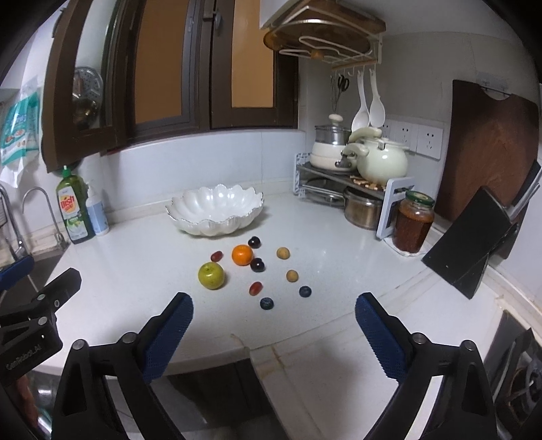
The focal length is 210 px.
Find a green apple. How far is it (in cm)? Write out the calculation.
Location: (211, 277)
Endpoints: (201, 265), (221, 285)
Size in the image = sqrt((221 - 201)**2 + (285 - 265)**2) = 28 px
Physical size ~ 5.0 cm
Distance = focal length * physical size / size in the image = 210 * 5.0 / 28 = 37.5 cm
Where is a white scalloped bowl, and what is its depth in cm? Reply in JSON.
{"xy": [221, 210], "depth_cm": 65.4}
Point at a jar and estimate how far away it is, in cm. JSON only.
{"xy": [415, 214], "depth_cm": 40.9}
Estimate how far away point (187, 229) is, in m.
0.482
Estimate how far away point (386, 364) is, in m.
0.070
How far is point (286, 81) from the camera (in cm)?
67.6
